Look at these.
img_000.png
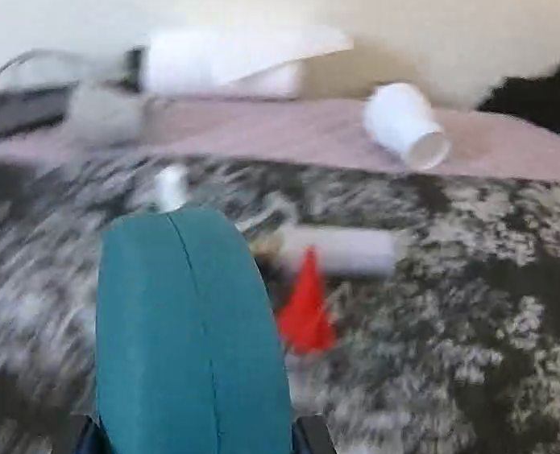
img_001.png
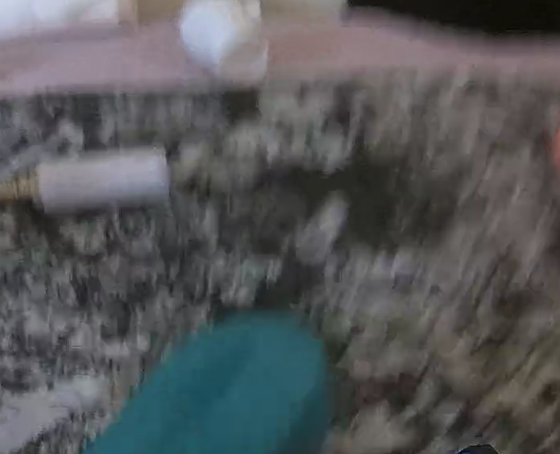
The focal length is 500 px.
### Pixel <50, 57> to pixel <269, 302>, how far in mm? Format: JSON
{"value_mm": 334}

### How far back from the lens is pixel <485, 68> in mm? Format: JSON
{"value_mm": 474}

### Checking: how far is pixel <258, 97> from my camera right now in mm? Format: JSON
{"value_mm": 409}

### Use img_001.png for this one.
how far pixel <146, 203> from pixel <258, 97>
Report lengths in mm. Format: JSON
{"value_mm": 137}

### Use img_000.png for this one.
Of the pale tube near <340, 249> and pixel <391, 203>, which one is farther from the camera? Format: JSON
{"value": "pixel <391, 203>"}

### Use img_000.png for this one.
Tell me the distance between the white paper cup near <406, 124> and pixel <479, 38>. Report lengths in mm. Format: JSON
{"value_mm": 259}

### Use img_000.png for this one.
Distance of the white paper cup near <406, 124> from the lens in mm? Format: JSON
{"value_mm": 463}

